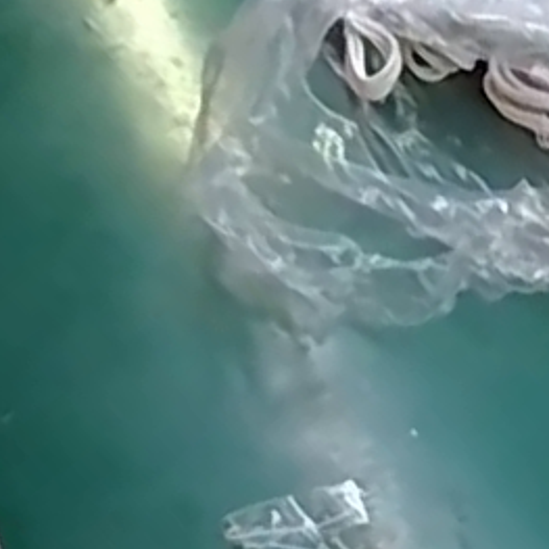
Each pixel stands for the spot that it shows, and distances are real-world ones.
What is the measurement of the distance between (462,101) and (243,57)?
0.126 metres

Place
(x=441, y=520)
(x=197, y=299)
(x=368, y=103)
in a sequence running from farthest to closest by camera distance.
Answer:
(x=368, y=103)
(x=197, y=299)
(x=441, y=520)

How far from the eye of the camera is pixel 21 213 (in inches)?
22.07

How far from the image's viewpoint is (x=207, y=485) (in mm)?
456

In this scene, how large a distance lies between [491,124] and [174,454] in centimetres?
25.8

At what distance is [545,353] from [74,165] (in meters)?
0.246

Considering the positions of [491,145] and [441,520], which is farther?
[491,145]

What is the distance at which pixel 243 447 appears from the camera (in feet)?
1.546

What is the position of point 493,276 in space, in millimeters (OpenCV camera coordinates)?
(95, 1, 500)

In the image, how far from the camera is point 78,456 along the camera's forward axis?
0.459 meters

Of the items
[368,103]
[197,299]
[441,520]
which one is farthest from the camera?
[368,103]

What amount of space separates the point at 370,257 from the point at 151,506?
15.4 cm

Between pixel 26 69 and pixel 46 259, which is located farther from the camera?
pixel 26 69

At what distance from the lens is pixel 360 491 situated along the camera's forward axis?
46.0 centimetres

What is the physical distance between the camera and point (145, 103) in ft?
1.979

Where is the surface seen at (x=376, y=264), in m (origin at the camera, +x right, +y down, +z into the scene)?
(0.046, -0.005, 0.518)

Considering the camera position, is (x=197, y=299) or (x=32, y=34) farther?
(x=32, y=34)

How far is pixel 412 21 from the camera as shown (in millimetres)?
533

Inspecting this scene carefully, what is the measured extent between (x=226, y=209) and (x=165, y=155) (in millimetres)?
83

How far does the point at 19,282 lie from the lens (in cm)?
53.4

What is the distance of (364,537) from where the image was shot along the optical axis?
45.0cm

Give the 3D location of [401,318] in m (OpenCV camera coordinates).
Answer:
(0.055, 0.019, 0.499)

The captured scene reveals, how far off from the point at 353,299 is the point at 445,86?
0.521ft
